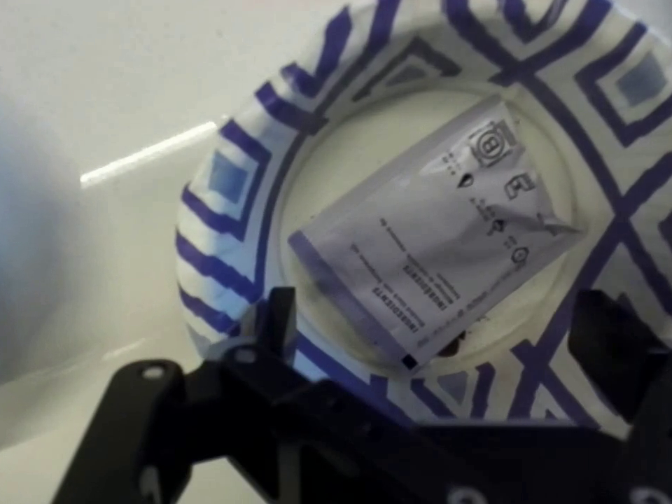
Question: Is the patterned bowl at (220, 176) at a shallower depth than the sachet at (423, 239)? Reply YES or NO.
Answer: YES

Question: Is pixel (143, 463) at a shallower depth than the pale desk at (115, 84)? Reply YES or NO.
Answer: YES

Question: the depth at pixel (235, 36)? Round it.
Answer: Pixel (235, 36) sits about 0.14 metres away.

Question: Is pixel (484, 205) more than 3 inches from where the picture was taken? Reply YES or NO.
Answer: YES

